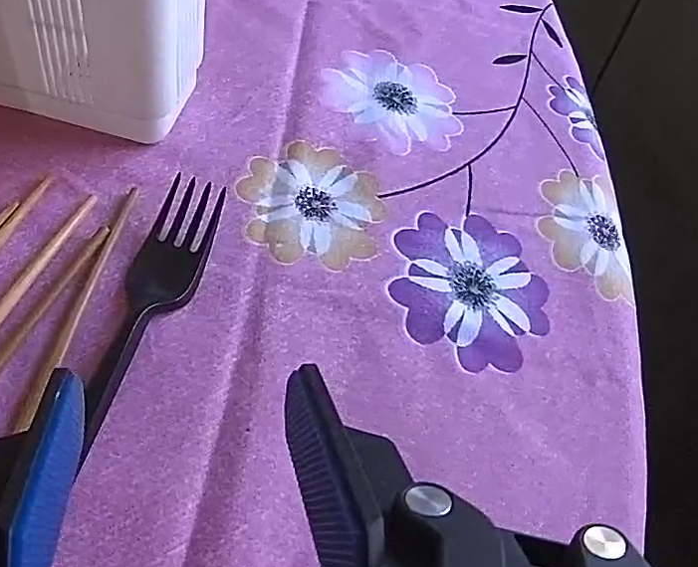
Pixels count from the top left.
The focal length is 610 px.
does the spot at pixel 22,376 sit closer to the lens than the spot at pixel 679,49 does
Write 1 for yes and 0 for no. 1
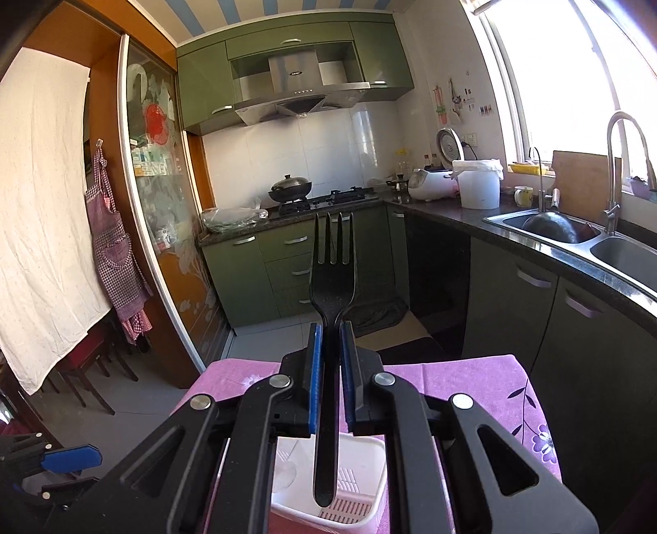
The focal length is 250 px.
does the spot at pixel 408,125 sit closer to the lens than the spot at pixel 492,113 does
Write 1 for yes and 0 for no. 0
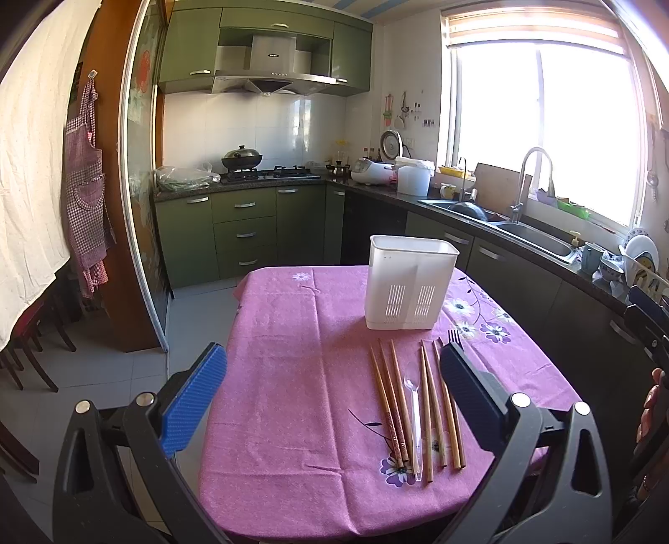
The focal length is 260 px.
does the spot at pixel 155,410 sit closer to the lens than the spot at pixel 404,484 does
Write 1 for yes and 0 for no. 1
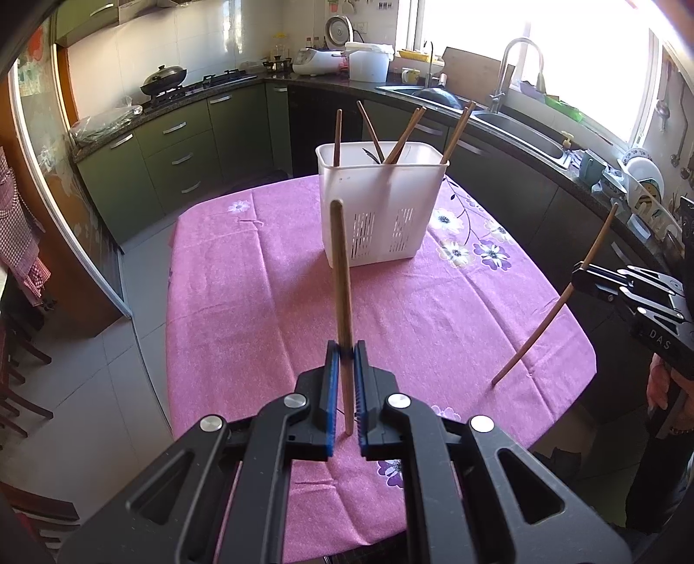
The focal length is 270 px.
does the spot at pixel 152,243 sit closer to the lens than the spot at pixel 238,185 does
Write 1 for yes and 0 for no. 1
